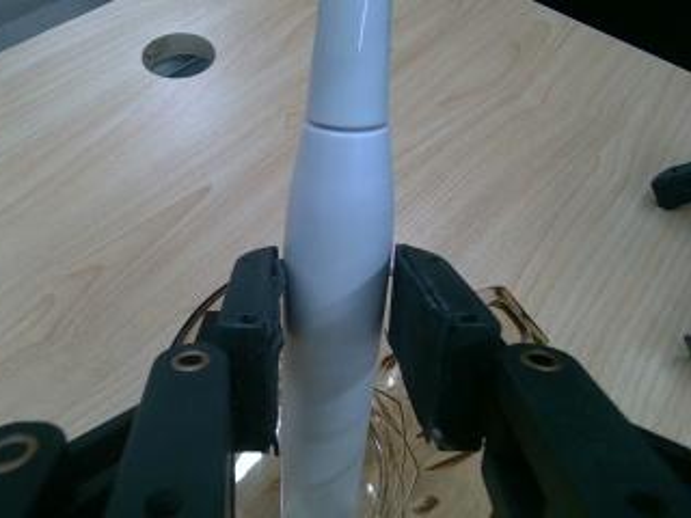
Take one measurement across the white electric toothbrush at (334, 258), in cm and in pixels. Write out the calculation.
Physical size ≈ 2.1 cm
Endpoints: (285, 257), (389, 260)
Size in pixels = √((389 − 285)² + (260 − 257)²) = 104 px
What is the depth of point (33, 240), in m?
0.235
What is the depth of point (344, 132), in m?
0.081
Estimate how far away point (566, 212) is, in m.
0.258
